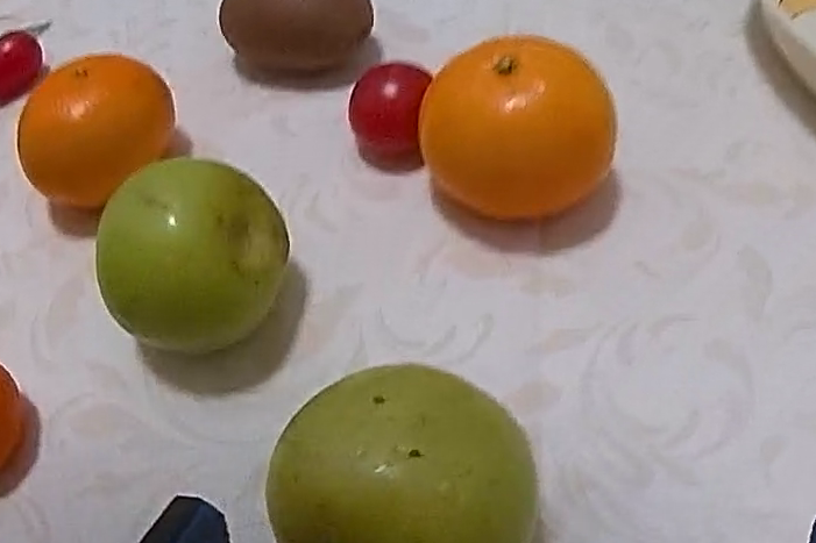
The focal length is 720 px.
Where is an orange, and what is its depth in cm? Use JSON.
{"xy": [516, 131], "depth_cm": 18.9}
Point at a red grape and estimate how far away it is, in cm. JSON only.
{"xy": [387, 100], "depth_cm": 22.1}
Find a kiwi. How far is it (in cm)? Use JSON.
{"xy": [296, 16], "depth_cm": 23.9}
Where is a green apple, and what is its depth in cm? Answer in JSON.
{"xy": [399, 478], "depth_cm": 12.0}
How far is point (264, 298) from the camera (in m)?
0.177
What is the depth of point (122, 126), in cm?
19.9
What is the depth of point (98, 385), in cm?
18.1
